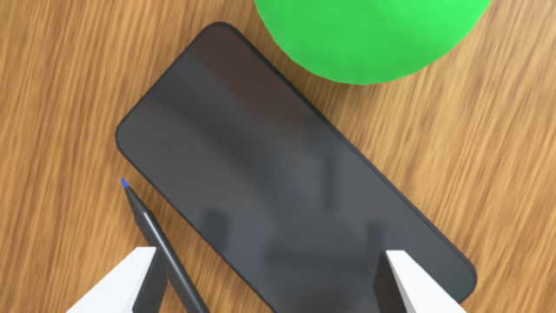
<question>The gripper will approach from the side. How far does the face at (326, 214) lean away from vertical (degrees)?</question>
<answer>90</answer>
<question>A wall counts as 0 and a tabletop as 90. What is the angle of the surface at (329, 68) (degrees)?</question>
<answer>13</answer>
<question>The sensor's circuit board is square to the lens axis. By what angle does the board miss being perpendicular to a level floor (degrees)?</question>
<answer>82</answer>
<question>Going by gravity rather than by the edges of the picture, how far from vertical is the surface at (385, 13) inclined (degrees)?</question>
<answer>51</answer>
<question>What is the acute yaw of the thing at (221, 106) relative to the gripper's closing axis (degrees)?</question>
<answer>44</answer>
